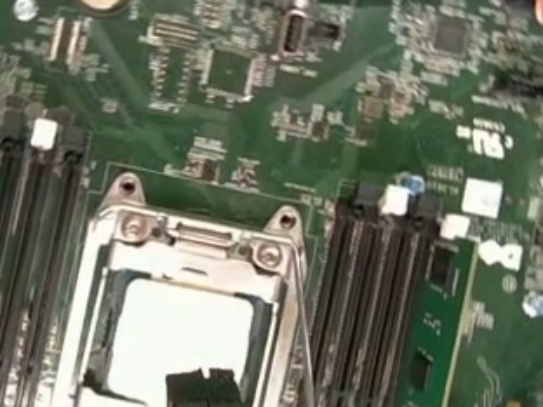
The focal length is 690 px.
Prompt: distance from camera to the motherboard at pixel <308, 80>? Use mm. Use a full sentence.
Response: From the lens, the motherboard at pixel <308, 80> is about 240 mm away.

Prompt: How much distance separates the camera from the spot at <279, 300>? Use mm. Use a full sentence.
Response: The depth of the spot at <279, 300> is 241 mm.

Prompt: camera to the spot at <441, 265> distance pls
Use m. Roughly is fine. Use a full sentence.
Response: Measured from the camera, the spot at <441, 265> is 0.24 m away.

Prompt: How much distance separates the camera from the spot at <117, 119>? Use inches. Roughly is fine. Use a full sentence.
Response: The spot at <117, 119> appears at a camera distance of 9 in.

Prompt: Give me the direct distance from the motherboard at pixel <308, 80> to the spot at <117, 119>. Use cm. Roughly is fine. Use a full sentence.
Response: distance from the motherboard at pixel <308, 80> to the spot at <117, 119> is roughly 7 cm

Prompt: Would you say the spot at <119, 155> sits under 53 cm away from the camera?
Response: Yes.

